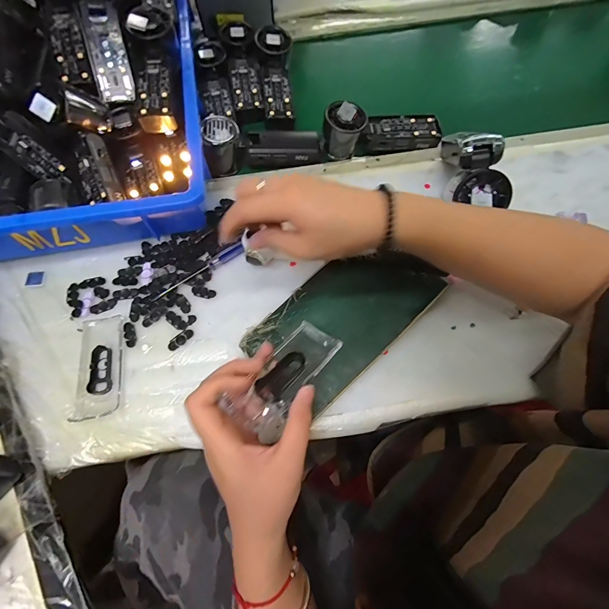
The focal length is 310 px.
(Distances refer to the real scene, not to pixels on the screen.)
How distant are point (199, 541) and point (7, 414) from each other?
0.23 meters

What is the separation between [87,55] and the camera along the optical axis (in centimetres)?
39.2

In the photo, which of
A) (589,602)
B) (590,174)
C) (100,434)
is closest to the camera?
(589,602)

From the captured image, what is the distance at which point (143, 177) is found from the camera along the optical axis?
393mm

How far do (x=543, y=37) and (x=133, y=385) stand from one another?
3.289ft

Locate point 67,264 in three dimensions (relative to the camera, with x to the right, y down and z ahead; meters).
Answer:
(-0.292, -0.049, 0.387)

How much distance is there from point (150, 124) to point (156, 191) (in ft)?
0.26

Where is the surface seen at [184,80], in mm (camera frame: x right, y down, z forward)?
(-155, -287, 404)

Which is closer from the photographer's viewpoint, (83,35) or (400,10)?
(83,35)

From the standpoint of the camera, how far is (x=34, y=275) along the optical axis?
1.255ft

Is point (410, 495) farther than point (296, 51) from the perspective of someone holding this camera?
No

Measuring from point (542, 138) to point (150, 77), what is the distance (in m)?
0.53

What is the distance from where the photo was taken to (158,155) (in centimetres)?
40.4

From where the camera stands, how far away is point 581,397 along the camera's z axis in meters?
0.26

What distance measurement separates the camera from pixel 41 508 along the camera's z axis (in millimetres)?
278

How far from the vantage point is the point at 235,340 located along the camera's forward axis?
34.2 cm

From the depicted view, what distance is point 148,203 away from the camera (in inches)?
13.01

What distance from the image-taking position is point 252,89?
48.2 centimetres

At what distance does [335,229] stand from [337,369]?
0.14m

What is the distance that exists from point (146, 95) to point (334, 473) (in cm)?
89.0

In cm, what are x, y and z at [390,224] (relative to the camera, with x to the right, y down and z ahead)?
(6.4, -5.9, 23.2)

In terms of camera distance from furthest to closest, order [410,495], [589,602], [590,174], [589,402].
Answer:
1. [590,174]
2. [410,495]
3. [589,402]
4. [589,602]

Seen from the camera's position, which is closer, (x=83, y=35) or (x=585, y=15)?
(x=83, y=35)
